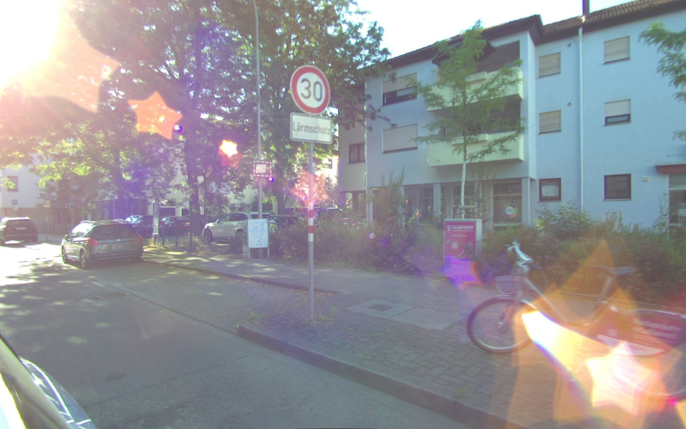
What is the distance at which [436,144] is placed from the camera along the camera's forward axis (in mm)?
17791

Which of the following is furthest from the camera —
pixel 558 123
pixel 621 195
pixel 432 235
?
pixel 558 123

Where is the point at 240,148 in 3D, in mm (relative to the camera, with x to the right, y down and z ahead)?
(-3187, -2075, 11721)

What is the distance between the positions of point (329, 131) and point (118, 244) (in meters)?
10.2

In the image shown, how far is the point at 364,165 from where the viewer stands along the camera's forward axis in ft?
70.7

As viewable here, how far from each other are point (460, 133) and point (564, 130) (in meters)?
10.9

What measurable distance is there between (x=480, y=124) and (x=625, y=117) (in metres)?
11.6

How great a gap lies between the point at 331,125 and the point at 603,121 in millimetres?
17128

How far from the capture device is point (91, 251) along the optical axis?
11.1 metres

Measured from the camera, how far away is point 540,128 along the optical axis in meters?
17.7

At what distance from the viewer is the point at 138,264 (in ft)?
37.2

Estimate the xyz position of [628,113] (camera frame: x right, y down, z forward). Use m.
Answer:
(12.86, -4.27, 15.75)

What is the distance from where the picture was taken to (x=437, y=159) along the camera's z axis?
17794 millimetres

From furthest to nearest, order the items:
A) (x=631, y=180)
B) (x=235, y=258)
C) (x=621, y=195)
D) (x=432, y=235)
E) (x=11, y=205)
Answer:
(x=11, y=205)
(x=631, y=180)
(x=621, y=195)
(x=235, y=258)
(x=432, y=235)

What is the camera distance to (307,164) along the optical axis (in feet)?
77.2

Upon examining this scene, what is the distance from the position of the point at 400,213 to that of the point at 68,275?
32.0ft

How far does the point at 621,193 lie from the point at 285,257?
15.5 metres

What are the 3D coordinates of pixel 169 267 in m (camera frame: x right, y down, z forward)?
(-4.90, 1.53, 10.40)

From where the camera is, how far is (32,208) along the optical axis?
39272 millimetres

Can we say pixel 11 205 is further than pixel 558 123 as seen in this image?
Yes

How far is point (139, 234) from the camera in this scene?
1224 cm

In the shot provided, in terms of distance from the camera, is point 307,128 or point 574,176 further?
point 574,176
